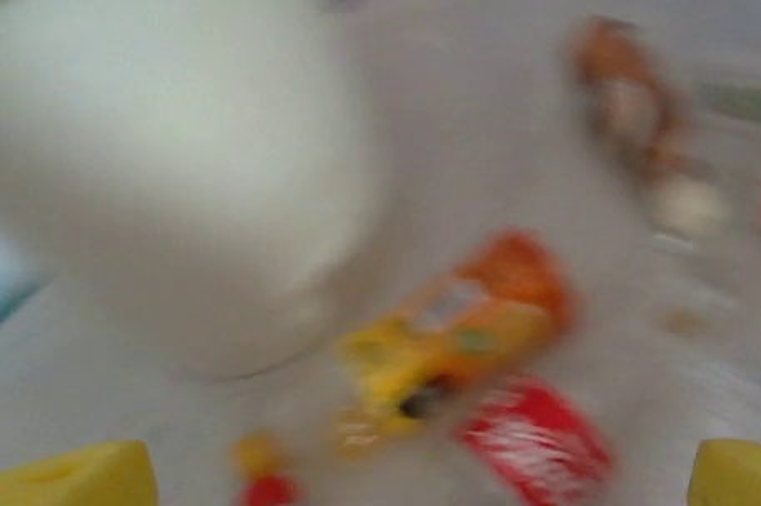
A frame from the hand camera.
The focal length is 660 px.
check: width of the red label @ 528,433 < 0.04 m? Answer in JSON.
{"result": false}
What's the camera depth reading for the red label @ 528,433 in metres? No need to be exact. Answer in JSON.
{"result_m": 0.29}
